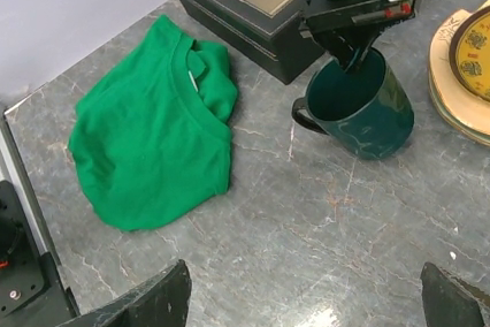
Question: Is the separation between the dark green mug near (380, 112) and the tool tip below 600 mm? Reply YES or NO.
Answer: YES

